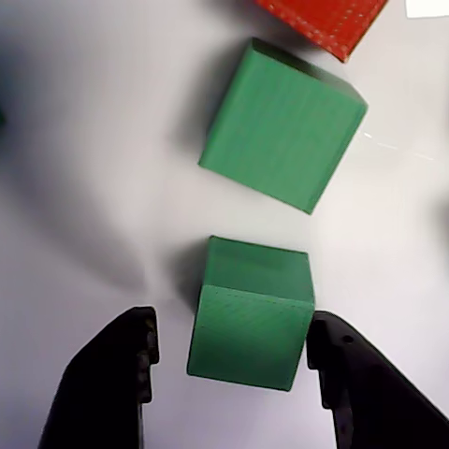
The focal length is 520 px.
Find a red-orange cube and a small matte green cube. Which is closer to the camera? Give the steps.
Red-orange cube: at (337, 23), depth ≈ 7.3 cm
Small matte green cube: at (255, 311), depth ≈ 9.3 cm
Comparison: 7.3 < 9.3
Closer to the camera: red-orange cube
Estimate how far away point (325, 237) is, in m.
0.11
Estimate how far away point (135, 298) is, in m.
0.11
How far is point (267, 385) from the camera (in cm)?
9.9
